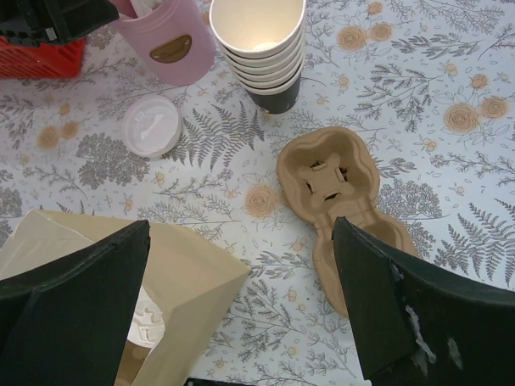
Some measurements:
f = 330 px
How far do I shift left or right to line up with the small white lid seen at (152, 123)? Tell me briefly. Probably 13.6 cm left.
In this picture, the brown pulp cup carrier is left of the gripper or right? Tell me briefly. Easy: right.
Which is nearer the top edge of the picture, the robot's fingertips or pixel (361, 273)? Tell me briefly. The robot's fingertips are closer to the top edge than pixel (361, 273).
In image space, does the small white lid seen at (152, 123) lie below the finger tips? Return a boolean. False.
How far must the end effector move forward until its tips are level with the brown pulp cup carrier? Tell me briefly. I'd say 20.5 cm.
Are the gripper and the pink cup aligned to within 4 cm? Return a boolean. false
